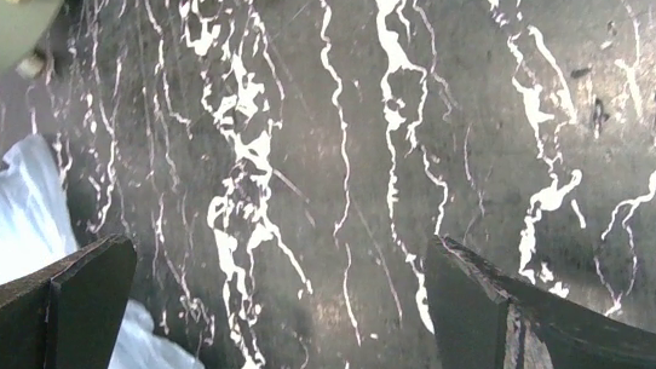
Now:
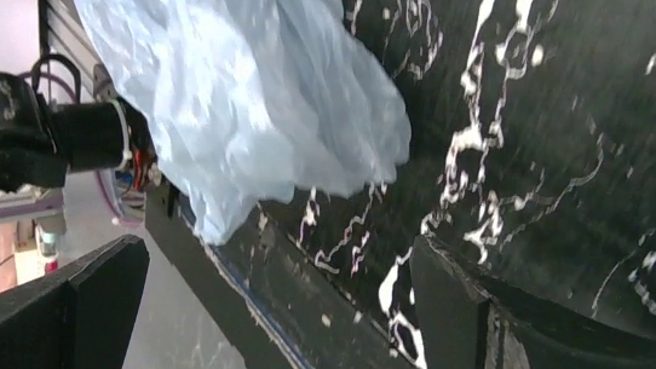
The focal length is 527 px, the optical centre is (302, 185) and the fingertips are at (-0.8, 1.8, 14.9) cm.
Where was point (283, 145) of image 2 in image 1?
out of view
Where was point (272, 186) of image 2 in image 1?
out of view
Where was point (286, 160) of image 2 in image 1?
out of view
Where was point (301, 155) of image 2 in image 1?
out of view
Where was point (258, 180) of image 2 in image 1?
out of view
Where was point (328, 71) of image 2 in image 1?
[149, 363]
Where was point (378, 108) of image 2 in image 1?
out of view
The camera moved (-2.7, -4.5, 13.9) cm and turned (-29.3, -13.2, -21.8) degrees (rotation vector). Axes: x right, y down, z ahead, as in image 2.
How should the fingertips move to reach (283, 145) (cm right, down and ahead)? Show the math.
In image 1: out of view, so can't triangulate
Depth: about 16.7 cm
Right of the camera = (x - centre x) * depth / focal length = (283 - 302) * 16.7 / 527 = -0.6 cm
Down from the camera = (y - centre y) * depth / focal length = (145 - 185) * 16.7 / 527 = -1.3 cm
From the fingertips = (right, down, depth) - fingertips = (-0.6, -1.3, 16.7) - (-0.8, 1.8, 14.9) = (0.2, -3.1, 1.8) cm
Is that point where the fingertips would close? no
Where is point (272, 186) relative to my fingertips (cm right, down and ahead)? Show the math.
In image 1: out of view, so can't triangulate
Depth: about 18.4 cm
Right of the camera = (x - centre x) * depth / focal length = (272 - 302) * 18.4 / 527 = -1.0 cm
Down from the camera = (y - centre y) * depth / focal length = (186 - 185) * 18.4 / 527 = 0.0 cm
From the fingertips = (right, down, depth) - fingertips = (-1.0, 0.0, 18.4) - (-0.8, 1.8, 14.9) = (-0.2, -1.8, 3.5) cm
Is that point where the fingertips would close? no
